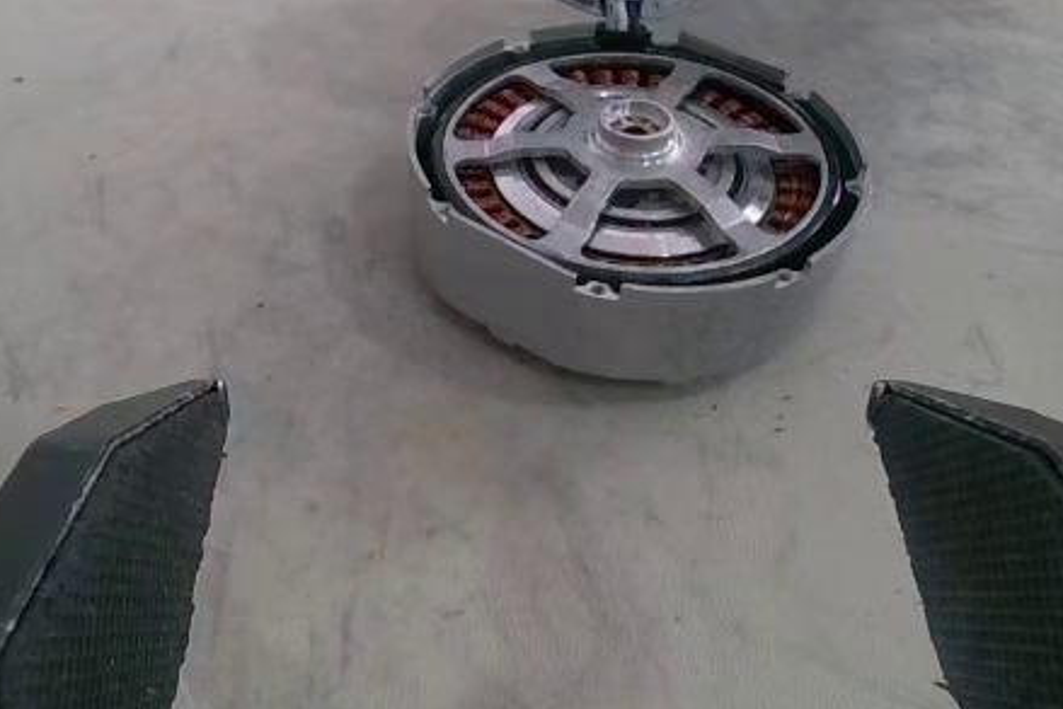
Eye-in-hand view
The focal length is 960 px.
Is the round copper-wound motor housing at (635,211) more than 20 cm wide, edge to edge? No
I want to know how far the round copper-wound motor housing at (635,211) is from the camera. 0.194 m
